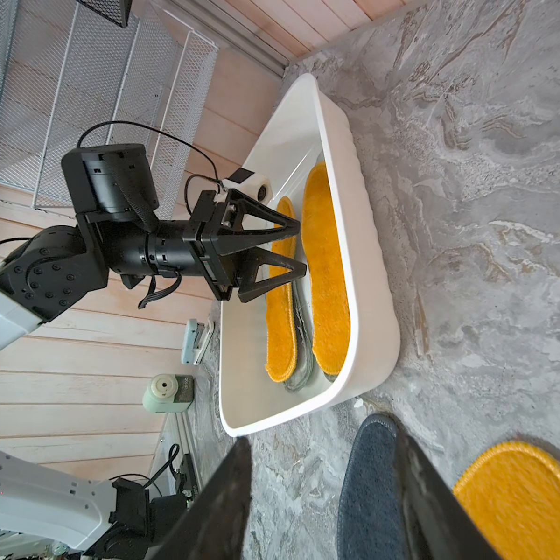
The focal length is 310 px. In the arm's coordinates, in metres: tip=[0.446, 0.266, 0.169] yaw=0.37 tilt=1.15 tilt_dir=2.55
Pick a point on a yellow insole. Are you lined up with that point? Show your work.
Yellow insole: at (517, 493)
Where the gripper would land if it went straight down: (534, 436)
Offset right in the image: about -0.013 m
Offset up in the image: about -0.027 m
Image right, in the arm's axes = (cos(yaw), sin(yaw)) = (cos(0.37), sin(0.37)) = (0.932, 0.362)
Image up, in the arm's axes = (-sin(yaw), cos(yaw)) = (-0.362, 0.932)
Move = offset right * image right + offset up * image up = -0.013 * (0.932, 0.362) + (-0.027) * (-0.362, 0.932) = (-0.002, -0.030) m
Goal = tip + move = (0.446, 0.266) + (-0.002, -0.030) = (0.444, 0.236) m
Distance to move = sqrt((-0.002)^2 + (-0.030)^2) = 0.030 m
Lined up (within 0.02 m)? 0.030 >= 0.02, so no
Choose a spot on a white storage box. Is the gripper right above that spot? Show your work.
White storage box: at (305, 135)
Where the gripper would land if it went straight down: (534, 436)
Offset right in the image: about -0.193 m
Offset up in the image: about 0.335 m
Image right, in the arm's axes = (cos(yaw), sin(yaw)) = (cos(0.37), sin(0.37)) = (0.932, 0.362)
Image up, in the arm's axes = (-sin(yaw), cos(yaw)) = (-0.362, 0.932)
Move = offset right * image right + offset up * image up = -0.193 * (0.932, 0.362) + 0.335 * (-0.362, 0.932) = (-0.301, 0.242) m
Goal = tip + move = (0.446, 0.266) + (-0.301, 0.242) = (0.145, 0.508) m
Distance to move = sqrt((-0.301)^2 + 0.242^2) = 0.386 m
Lined up (within 0.02 m)? 0.386 >= 0.02, so no
